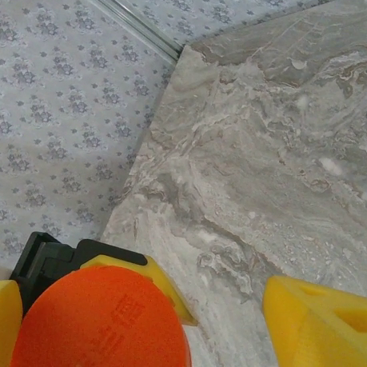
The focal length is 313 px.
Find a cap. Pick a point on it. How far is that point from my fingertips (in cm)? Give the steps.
Where the fingertips would meet: pixel (142, 293), depth ≈ 9.3 cm
Cap: pixel (102, 320), depth ≈ 8.6 cm
Forward = object depth − fingertip depth = 8.6 − 9.3 = -0.7 cm
Right of the fingertips ≈ -1.1 cm
Down from the fingertips ≈ 0.4 cm
Distance = √(forward² + right² + down²) = √((-0.7)² + (-1.1)² + 0.4²) = 1.4 cm
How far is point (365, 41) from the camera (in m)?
0.392
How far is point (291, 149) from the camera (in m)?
0.418
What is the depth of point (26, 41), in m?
0.643
